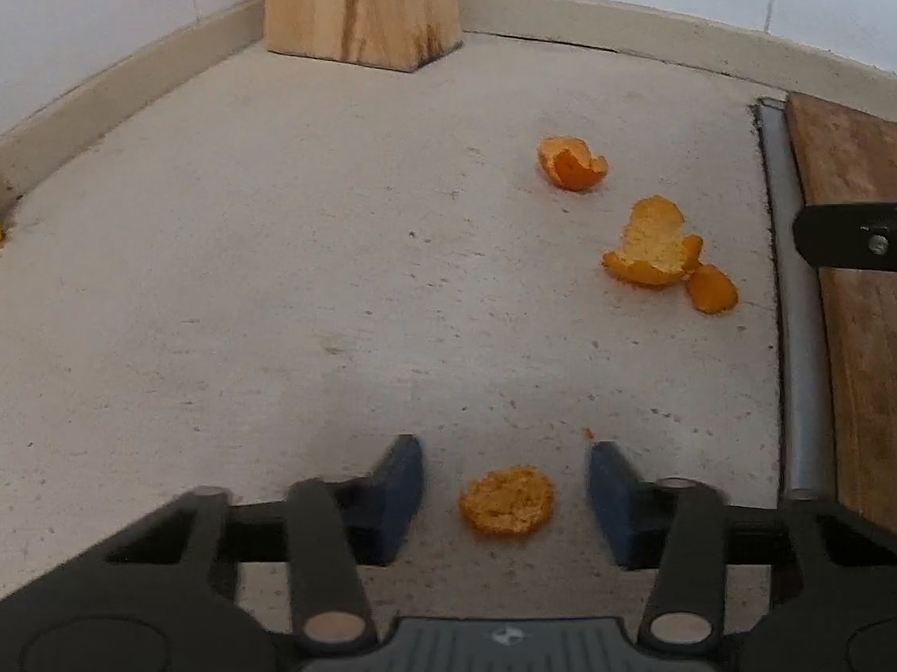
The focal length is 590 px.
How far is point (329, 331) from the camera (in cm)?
20.8
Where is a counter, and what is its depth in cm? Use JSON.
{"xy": [225, 322], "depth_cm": 21.0}
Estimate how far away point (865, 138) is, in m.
0.302
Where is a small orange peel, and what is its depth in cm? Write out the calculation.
Location: (508, 501)
Edges: (459, 516), (554, 494)
Size in the image = √((554 - 459)² + (516 - 494)²) = 98 px
Real size ≈ 2.7 cm
Depth = focal length × real size / size in the image = 590 × 2.7 / 98 = 16.3 cm
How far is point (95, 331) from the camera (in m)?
0.202
